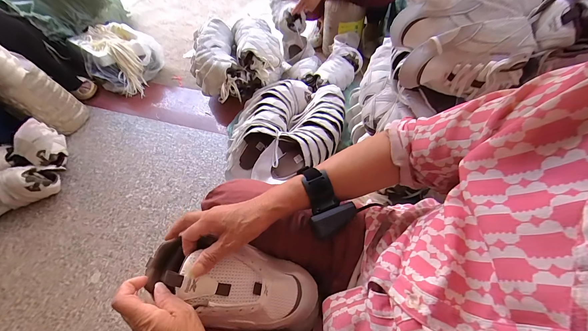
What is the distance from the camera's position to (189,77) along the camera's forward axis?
1384mm

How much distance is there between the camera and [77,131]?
1.165 metres

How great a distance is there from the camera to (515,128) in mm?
196

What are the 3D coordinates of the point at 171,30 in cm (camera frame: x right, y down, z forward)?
(-86.5, -95.4, 177.8)

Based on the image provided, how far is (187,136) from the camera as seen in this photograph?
43.46 inches

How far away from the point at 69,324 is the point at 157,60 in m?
1.226

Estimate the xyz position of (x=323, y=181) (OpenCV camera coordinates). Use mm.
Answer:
(40, 22, 343)

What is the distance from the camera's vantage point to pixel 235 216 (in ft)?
1.081

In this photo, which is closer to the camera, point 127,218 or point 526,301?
point 526,301

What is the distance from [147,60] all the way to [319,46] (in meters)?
1.016

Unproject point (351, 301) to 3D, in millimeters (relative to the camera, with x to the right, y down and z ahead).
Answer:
(72, 171, 315)

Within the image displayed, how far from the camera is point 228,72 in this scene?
1059mm

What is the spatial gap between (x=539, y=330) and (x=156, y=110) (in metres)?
1.369

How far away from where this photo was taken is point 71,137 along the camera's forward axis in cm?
114.6

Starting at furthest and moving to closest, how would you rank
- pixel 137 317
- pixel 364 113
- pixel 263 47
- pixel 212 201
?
pixel 263 47 > pixel 364 113 > pixel 212 201 > pixel 137 317

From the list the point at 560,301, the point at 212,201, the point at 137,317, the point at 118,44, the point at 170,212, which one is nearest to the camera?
the point at 560,301

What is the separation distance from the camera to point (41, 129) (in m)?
0.987

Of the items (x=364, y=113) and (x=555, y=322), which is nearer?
(x=555, y=322)

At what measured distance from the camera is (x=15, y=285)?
0.826m

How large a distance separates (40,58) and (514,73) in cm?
162.4

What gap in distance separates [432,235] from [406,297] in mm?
71

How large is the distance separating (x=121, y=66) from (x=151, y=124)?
1.162ft

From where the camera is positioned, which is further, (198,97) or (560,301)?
(198,97)
